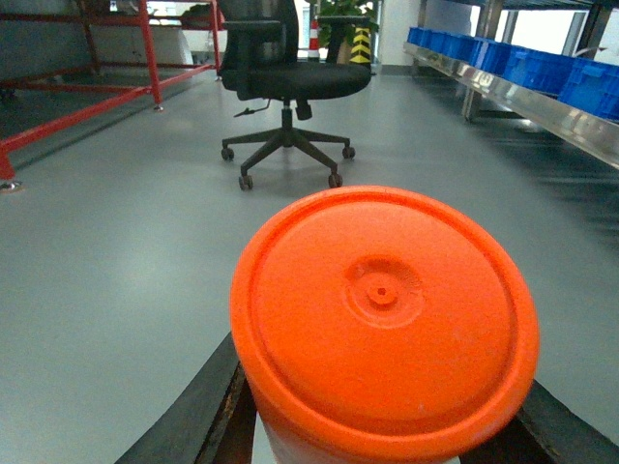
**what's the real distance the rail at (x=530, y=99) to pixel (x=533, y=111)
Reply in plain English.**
Pixel (x=533, y=111) lies at a distance from the rail at (x=530, y=99) of about 6.3 cm.

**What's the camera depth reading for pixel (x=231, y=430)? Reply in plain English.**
The distance between the camera and pixel (x=231, y=430) comes out to 6.8 cm.

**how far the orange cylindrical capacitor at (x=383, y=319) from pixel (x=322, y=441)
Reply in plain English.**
Pixel (x=322, y=441) lies at a distance from the orange cylindrical capacitor at (x=383, y=319) of about 2.1 cm.

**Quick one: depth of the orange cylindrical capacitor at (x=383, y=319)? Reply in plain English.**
The depth of the orange cylindrical capacitor at (x=383, y=319) is 6.3 cm.

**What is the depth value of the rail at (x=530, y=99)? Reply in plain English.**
The distance from the camera to the rail at (x=530, y=99) is 155.6 cm.

